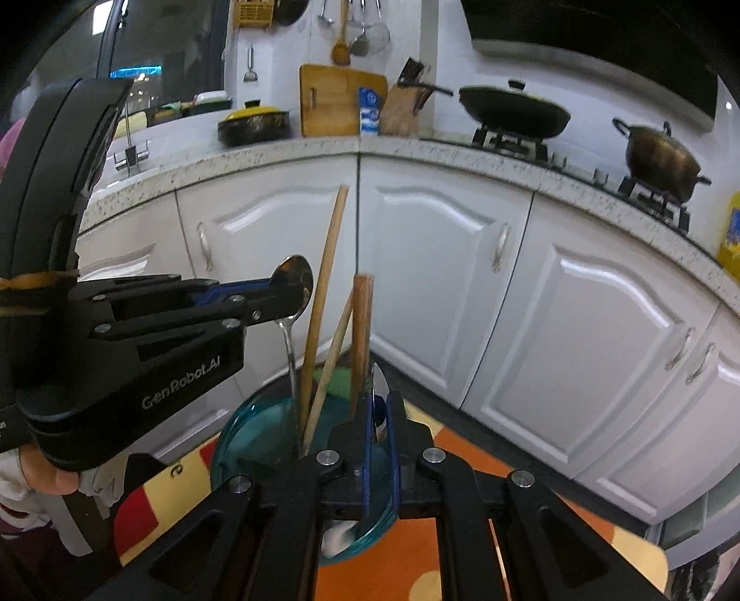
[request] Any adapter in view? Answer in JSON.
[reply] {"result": false}
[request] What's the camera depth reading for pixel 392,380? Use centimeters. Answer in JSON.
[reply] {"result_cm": 99.5}
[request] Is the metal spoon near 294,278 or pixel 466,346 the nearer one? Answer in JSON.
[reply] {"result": "metal spoon near 294,278"}
